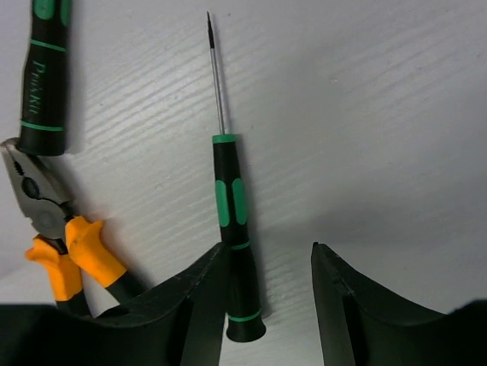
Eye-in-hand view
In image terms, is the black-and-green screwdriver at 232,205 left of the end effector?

Yes

